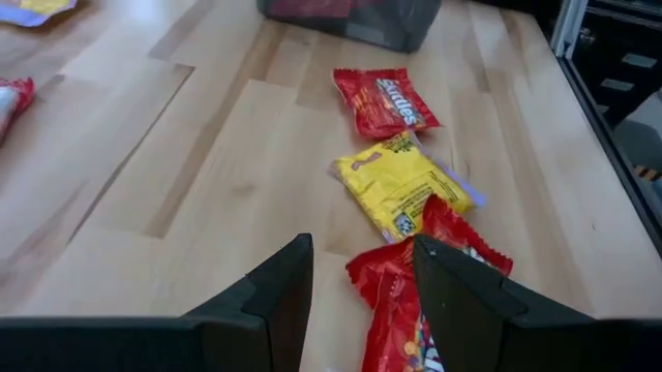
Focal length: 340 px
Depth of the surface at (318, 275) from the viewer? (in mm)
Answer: 183 mm
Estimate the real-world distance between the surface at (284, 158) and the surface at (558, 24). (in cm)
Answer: 39.9 cm
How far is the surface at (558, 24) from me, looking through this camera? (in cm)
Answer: 40.6 cm
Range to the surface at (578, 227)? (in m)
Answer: 0.235 m
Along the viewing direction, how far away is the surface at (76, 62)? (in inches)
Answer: 10.1 in
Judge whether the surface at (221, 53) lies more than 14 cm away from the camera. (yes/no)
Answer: Yes
